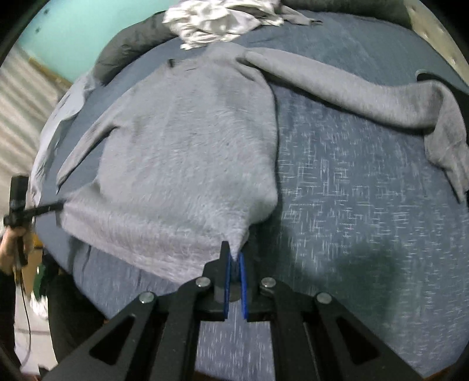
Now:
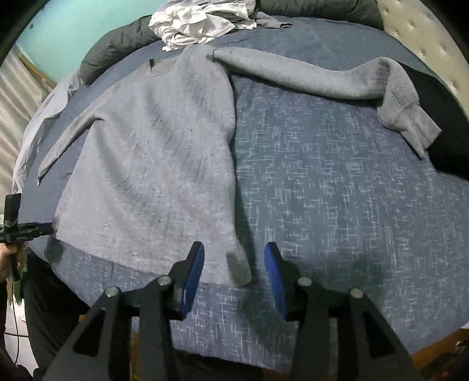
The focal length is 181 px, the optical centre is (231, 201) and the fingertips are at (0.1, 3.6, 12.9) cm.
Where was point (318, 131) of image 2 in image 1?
[368, 168]
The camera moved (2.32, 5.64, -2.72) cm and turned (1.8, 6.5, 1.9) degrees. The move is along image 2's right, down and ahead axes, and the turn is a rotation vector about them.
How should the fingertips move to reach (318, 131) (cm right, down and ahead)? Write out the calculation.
In image 1: (368, 168)
Lens distortion: too large to triangulate
Depth by eye ≈ 20.6 cm
Right of the camera ≈ 11.6 cm
Down from the camera ≈ -9.4 cm
Offset = (right, down, depth) - fingertips = (11.6, -9.4, 20.6) - (0.1, 3.6, 12.9) = (11.5, -13.0, 7.7) cm
Between the fingers? no
